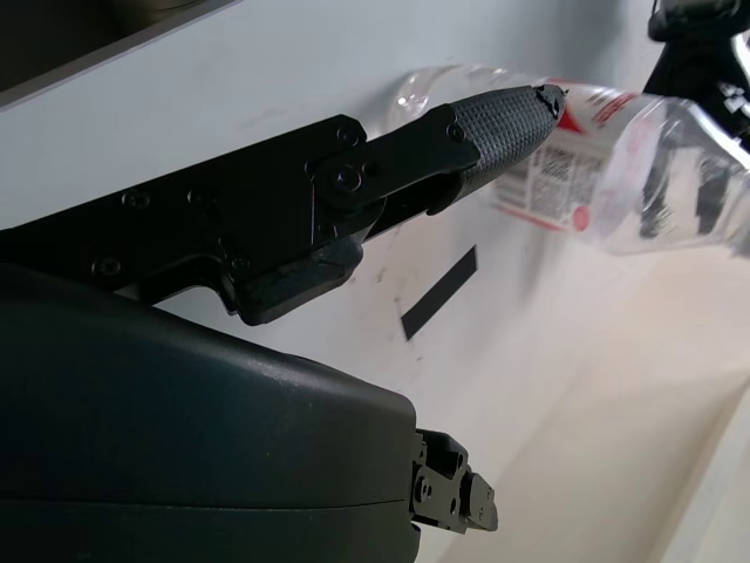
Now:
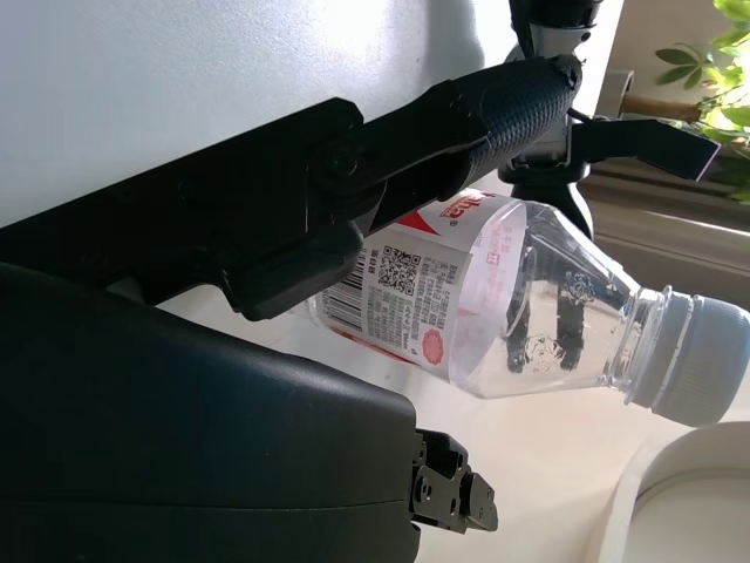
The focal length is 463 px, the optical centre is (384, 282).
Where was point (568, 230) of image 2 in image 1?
[703, 124]
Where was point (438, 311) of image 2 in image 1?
[587, 192]
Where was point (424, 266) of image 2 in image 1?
[578, 160]
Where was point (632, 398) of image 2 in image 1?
[736, 252]
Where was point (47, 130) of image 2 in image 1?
[309, 80]
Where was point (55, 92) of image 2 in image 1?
[312, 52]
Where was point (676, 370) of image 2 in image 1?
out of view
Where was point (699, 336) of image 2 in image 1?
out of view
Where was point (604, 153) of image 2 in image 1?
out of view
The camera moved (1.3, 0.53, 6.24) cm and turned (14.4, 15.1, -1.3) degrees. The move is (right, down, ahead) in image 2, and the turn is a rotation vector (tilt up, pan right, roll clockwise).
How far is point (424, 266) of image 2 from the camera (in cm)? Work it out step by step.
Same point in image 1: (578, 160)
Lens distortion: small
Corrected for the turn = (578, 160) rotated by (-14.4, -15.1, 1.3) degrees = (443, 286)
Disparity in y = 286 - 266 = 20 px
Pixels from centre = 286 - 282 = 4 px
Depth = (focal length * move down - pixels from centre * move ahead) / disparity = (463 * 0.53 - 4 * 6.24) / 20 = (245.39 - 24.96) / 20 = 220.43 / 20 = 11.0 cm
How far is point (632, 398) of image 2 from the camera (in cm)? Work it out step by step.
Same point in image 1: (736, 252)
Lens distortion: small
Corrected for the turn = (736, 252) rotated by (-14.4, -15.1, 1.3) degrees = (575, 372)
Disparity in x = 575 - 632 = -57 px
Pixels from centre = 575 - 384 = 191 px
Depth = (focal length * move right - pixels from centre * move ahead) / disparity = (463 * 1.3 - 191 * 6.24) / (-57) = (601.9 - 1191.84) / (-57) = -589.94 / (-57) = 10.3 cm
